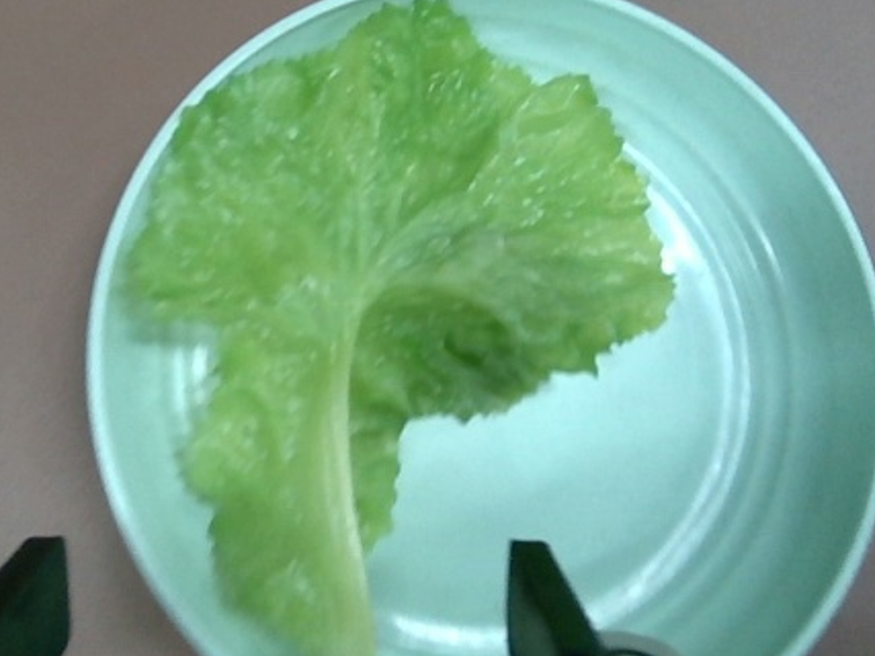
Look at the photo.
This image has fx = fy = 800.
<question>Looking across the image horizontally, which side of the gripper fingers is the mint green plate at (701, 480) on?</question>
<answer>right</answer>
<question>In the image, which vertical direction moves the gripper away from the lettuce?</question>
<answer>down</answer>
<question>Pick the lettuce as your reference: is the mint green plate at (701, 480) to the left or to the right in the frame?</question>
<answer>right</answer>
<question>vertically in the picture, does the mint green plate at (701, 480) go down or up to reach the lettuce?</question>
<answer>up</answer>
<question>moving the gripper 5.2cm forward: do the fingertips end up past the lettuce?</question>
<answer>yep</answer>
